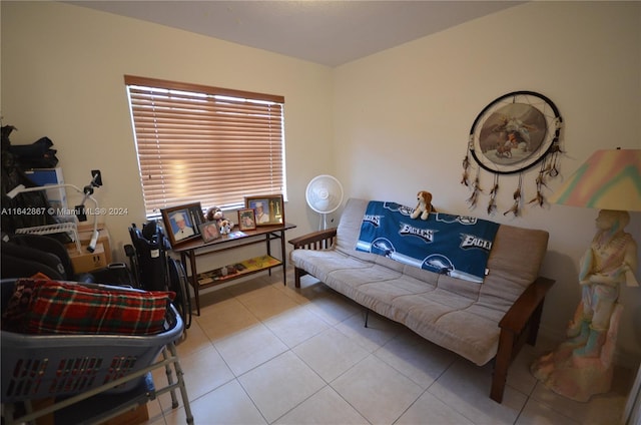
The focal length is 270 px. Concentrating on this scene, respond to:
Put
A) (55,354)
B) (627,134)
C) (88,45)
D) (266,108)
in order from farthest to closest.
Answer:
(266,108)
(88,45)
(627,134)
(55,354)

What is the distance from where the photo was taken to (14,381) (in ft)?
2.79

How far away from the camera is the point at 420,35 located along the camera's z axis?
2.37 m

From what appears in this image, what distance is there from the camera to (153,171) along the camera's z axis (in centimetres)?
230

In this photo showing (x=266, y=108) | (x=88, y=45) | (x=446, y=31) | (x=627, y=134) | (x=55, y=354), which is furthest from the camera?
(x=266, y=108)

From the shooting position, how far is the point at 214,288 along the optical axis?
2.79 m

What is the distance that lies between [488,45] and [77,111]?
3.11 m

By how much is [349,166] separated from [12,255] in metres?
2.85

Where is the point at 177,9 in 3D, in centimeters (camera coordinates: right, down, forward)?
(-102, -145, 191)

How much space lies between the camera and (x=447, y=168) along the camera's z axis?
2.40m

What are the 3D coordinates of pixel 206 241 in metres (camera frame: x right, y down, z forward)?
(-0.98, 0.25, 2.29)

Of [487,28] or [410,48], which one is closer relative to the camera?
[487,28]

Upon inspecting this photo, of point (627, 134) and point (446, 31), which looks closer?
point (627, 134)

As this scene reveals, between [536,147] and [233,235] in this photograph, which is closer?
[536,147]

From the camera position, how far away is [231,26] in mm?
2172

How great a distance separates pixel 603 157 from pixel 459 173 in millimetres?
1029

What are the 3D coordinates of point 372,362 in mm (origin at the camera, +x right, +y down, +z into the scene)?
(349, 1013, 1797)

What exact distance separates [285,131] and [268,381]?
2.38 metres

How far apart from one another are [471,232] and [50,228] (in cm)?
292

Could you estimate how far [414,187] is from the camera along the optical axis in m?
2.66

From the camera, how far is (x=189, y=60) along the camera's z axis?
2.30m

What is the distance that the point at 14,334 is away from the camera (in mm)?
797

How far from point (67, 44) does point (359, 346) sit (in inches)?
116
